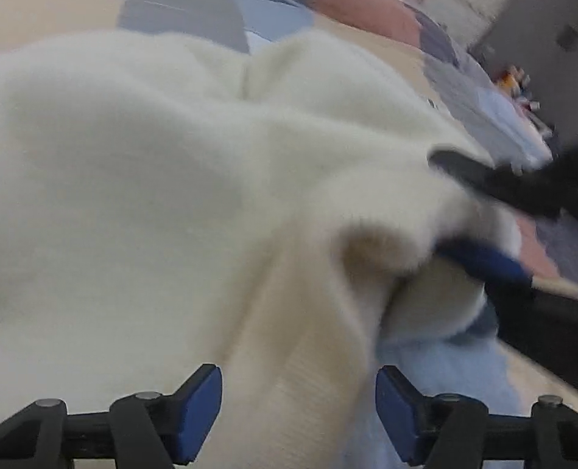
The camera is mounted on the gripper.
Q: Which is the closer of the two, the point at 457,376 or the point at 514,70?
A: the point at 457,376
Q: How far off is the point at 485,194 from the point at 339,30? Measure in cm.
A: 65.5 cm
Q: Estimate the camera's range to the point at 485,194. Measure in cm.
A: 17.6 cm
Q: Work out which of the point at 475,364 and the point at 525,235 is closer to the camera.
A: the point at 475,364
Q: Estimate the distance that separates the point at 514,70 and the point at 525,235. Measure in cm.
A: 107.4 cm
Q: camera to the point at 165,22 distance pls
Measure in cm.
A: 46.3 cm
Q: What is the depth value of the point at 339,30? Measure in cm.
A: 73.6 cm
